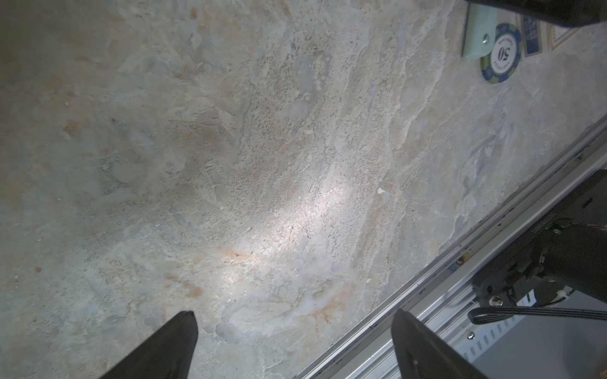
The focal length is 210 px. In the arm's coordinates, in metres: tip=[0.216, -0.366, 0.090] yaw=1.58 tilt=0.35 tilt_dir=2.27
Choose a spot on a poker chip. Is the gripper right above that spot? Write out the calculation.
Poker chip: at (500, 54)
Spot straight below the gripper: (269, 242)
Gap right in the image ≈ 0.192 m
Gap up in the image ≈ 0.136 m
Image right, in the arm's axes = (cos(yaw), sin(yaw)) = (cos(1.58), sin(1.58)) = (-0.009, 1.000)
Image up, in the arm's axes = (-sin(yaw), cos(yaw)) = (-1.000, -0.009)
Move = gap right × image right + gap up × image up = 0.192 × (-0.009, 1.000) + 0.136 × (-1.000, -0.009) = (-0.138, 0.191) m
Goal = tip + move = (0.216, -0.366) + (-0.138, 0.191) = (0.078, -0.175) m
Distance to move = √((-0.138)² + 0.191²) = 0.236 m
Lined up (within 0.02 m)? 0.236 ≥ 0.02, so no
